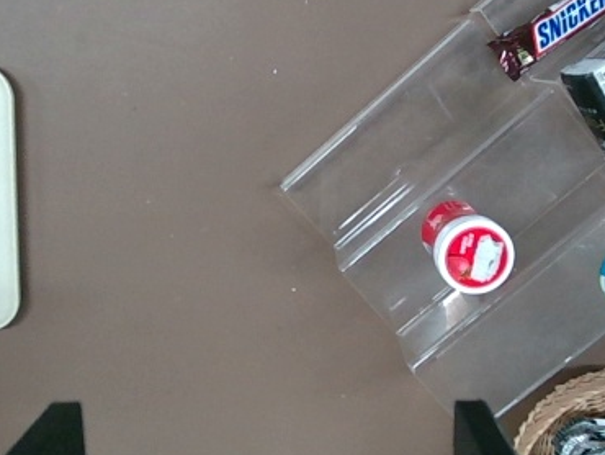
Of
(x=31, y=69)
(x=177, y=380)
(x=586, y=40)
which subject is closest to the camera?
(x=586, y=40)

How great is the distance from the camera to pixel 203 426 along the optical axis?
0.673m

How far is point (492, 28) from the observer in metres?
0.560

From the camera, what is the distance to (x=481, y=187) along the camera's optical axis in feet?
1.953

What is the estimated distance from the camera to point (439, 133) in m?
0.590

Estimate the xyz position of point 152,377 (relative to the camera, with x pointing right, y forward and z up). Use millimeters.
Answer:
(-149, 665, -149)

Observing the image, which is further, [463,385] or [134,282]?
[134,282]

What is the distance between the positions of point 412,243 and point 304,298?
0.119 m

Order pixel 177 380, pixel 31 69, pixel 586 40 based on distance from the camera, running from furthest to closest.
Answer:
pixel 177 380
pixel 31 69
pixel 586 40

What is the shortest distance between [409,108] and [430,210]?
10.8 centimetres

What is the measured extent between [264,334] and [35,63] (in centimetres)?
33.6

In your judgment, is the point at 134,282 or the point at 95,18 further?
the point at 134,282

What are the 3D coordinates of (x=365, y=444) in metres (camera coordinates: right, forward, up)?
(0.063, 0.668, -0.217)

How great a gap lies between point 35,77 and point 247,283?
277 millimetres

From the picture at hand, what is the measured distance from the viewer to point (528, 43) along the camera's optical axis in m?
0.503

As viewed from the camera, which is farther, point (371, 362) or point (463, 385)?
point (371, 362)

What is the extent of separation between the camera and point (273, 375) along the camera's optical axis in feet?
2.150

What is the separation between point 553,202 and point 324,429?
1.038 ft

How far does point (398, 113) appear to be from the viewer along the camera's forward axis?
23.09 inches

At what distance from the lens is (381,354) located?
0.645 m

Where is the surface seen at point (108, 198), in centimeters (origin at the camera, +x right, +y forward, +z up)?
(-18.5, 62.3, 2.8)

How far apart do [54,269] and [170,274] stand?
114 mm

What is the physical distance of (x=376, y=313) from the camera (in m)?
0.631
